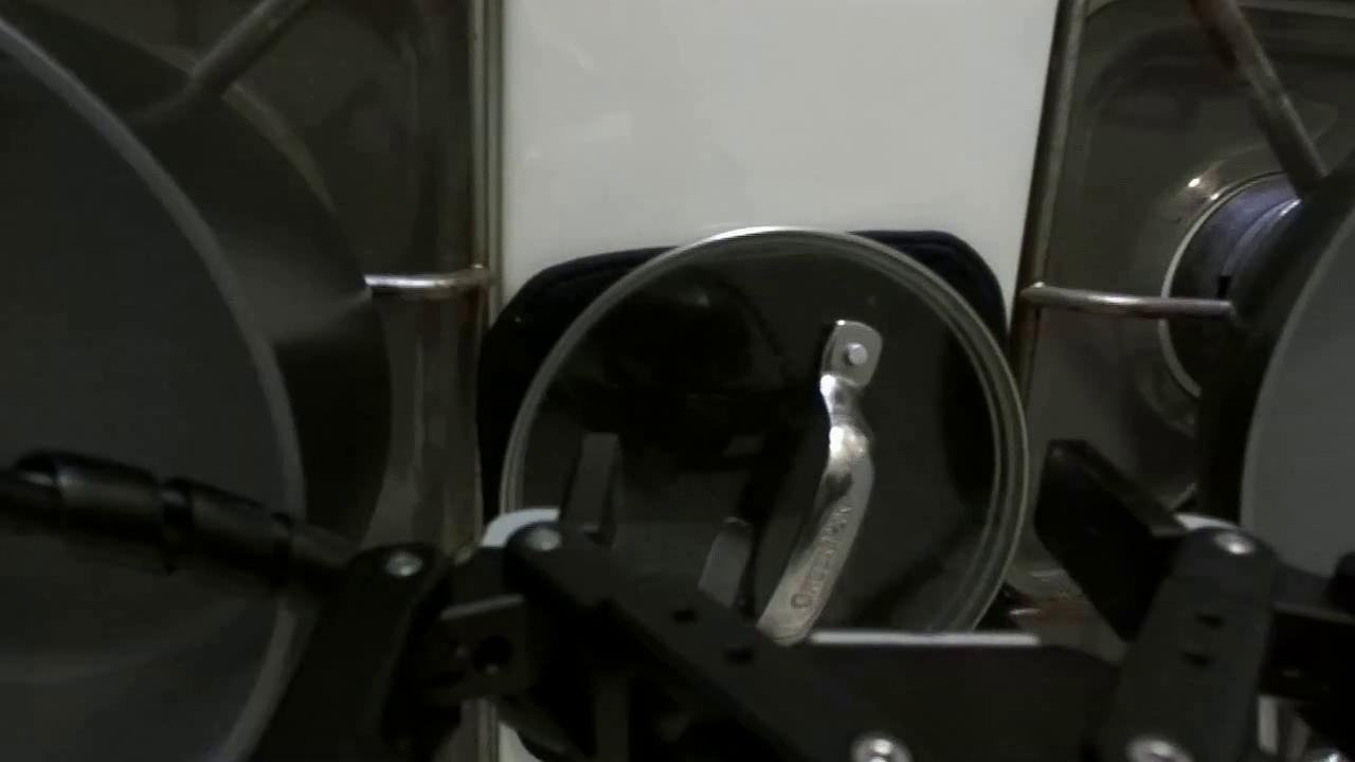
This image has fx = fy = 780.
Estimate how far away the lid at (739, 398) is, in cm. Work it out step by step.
Physical size ≈ 16.7 cm
Edge pixels: (574, 321), (1018, 529)
Size in pixels = √((1018 − 574)² + (529 − 321)²) = 490 px
Depth = focal length × physical size / size in pixels = 780 × 16.7 / 490 = 26.6 cm
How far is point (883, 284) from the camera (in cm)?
24.5
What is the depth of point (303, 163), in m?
0.22
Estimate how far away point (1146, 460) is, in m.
0.31
